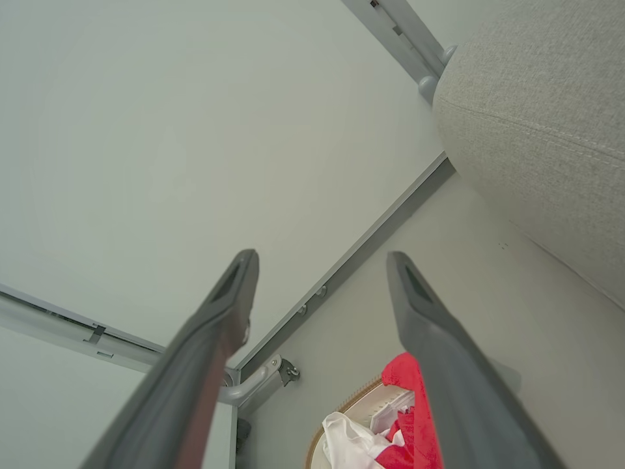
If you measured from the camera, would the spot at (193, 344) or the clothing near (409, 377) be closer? spot at (193, 344)
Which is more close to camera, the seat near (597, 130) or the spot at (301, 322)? seat near (597, 130)
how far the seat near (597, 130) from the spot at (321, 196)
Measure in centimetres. 59.5
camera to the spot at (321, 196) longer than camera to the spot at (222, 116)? Yes.
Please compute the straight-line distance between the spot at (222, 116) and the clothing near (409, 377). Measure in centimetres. 59.9
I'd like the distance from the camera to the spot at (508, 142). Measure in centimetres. 29.4
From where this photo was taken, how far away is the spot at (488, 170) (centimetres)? 34.8
